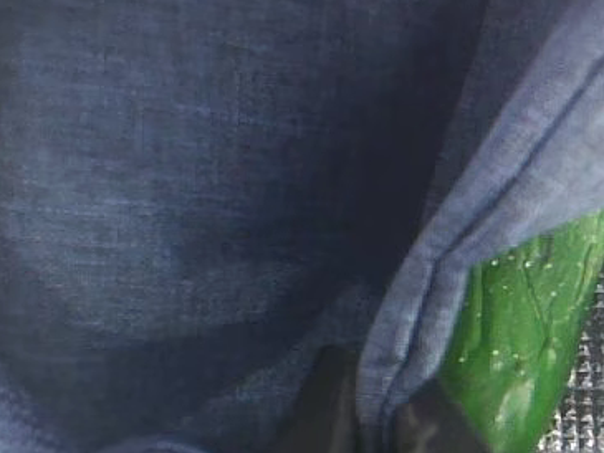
The spot at 383,374 is at a depth of 3.9in.
Going straight from the spot at 449,430 to the spot at 417,409 covers 0.2in.
The spot at 363,374 has a depth from the camera of 4.0in.
In the real scene, the spot at 383,374 and the spot at 280,448 are separated by 0.7in, point to point.
The camera's distance to the spot at 353,414 comes out to 3.9in.
